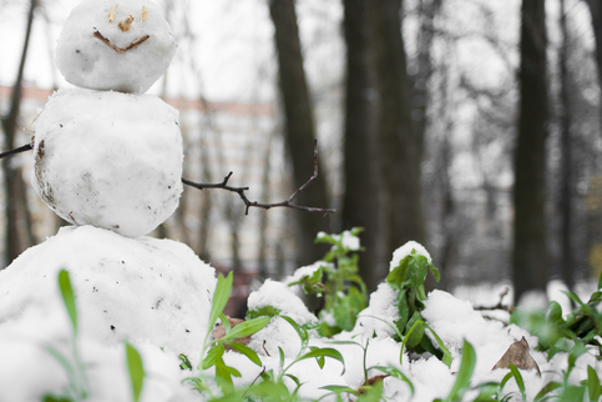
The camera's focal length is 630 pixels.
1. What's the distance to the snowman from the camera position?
63 cm
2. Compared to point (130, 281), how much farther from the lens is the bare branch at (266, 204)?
16 cm
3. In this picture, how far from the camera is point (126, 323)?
57 cm
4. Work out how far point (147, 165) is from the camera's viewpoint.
64 cm
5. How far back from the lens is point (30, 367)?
33 cm
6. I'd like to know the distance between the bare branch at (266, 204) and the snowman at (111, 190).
20 cm
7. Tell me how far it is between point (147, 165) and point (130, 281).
13 cm
